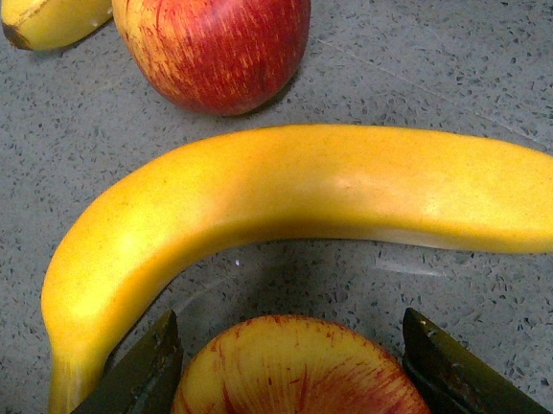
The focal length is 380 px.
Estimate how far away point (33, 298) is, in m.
0.16
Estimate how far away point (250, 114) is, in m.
0.17
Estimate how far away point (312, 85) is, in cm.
16.9
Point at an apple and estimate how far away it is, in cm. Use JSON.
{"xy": [219, 57], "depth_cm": 12.1}
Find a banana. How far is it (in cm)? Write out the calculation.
Location: (434, 189)
Endpoints: (42, 311), (518, 145)
Span in the image = sqrt((518 - 42)^2 + (311 - 145)^2) = 504 px
Physical span: about 16.0 cm
Depth = focal length * physical span / span in the image = 380 * 16.0 / 504 = 12.1 cm
